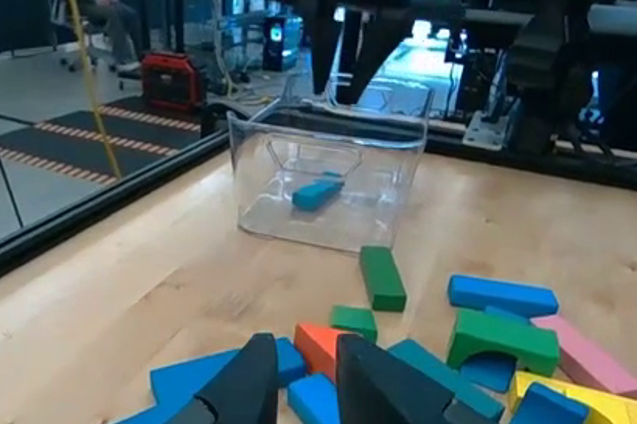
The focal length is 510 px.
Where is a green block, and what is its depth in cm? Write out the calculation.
Position in the image: (487, 333)
Edges: (451, 337), (558, 347)
Span in pixels = sqrt((558 - 451)**2 + (347 - 337)**2) = 107 px
True span ~ 6.2 cm
Depth = focal length * true span / span in pixels = 510 * 6.2 / 107 = 29.6 cm
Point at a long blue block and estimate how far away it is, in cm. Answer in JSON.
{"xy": [524, 300], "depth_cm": 36.6}
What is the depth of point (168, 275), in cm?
40.3
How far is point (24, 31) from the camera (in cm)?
494.4
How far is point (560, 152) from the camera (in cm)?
65.2
